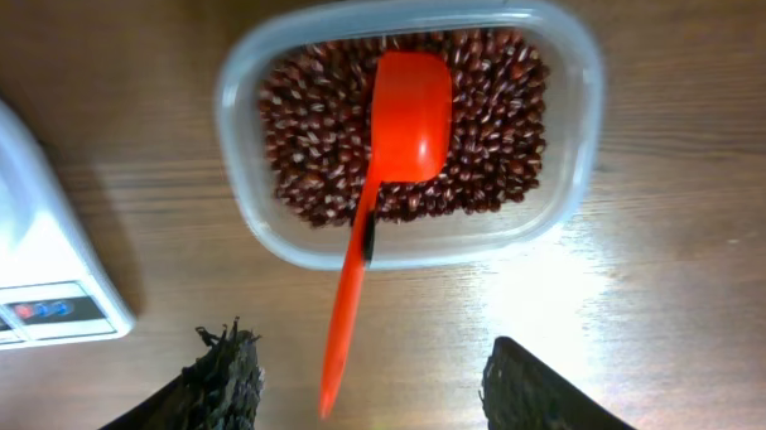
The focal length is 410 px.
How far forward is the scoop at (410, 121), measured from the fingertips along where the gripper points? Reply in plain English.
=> The gripper's remaining advance to be level with the scoop at (410, 121) is 3.8 inches.
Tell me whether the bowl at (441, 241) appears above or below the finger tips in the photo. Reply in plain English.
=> In the photo, the bowl at (441, 241) is above the finger tips.
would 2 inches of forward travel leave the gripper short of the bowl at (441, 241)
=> yep
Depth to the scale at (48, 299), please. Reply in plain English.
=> The scale at (48, 299) is at a depth of 11.2 inches.
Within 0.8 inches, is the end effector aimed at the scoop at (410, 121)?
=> nope
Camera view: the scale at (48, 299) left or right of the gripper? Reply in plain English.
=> The lateral correction needed for the scale at (48, 299) is to the left.
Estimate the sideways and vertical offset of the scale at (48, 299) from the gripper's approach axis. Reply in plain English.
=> The alignment correction needed for the scale at (48, 299) in gripper coordinates is 9.1 inches left and 4.2 inches down.
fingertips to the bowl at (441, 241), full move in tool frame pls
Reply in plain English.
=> In the end effector's own frame, reaching the bowl at (441, 241) takes a move of 1.2 inches right, 1.3 inches down and 4.3 inches forward.
